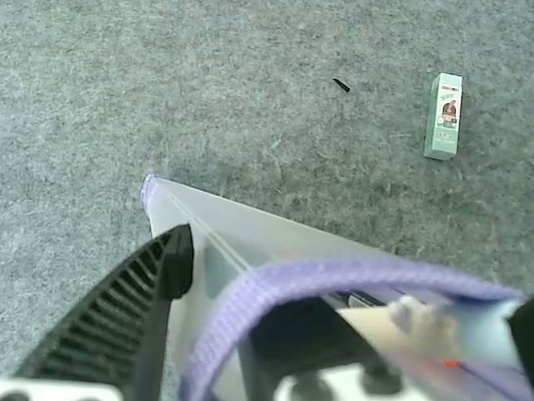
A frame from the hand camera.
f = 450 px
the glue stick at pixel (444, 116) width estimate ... 1.9 centimeters
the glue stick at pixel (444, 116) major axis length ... 5.3 centimeters
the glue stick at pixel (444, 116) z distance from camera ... 27.9 centimeters
